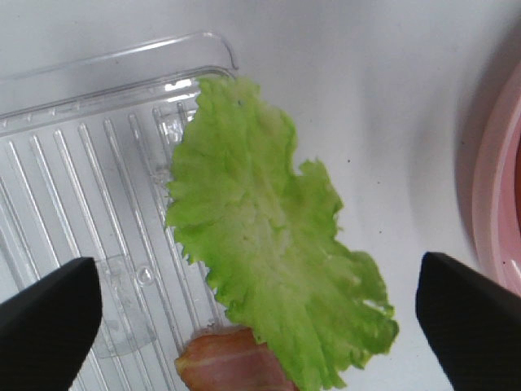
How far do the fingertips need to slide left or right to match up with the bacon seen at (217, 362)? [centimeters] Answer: Around 2.0 centimetres to the left.
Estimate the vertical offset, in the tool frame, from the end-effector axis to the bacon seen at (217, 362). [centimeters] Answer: The bacon seen at (217, 362) is 8.6 centimetres down.
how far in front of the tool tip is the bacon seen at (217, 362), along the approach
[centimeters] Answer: That'd be 5.6 centimetres.
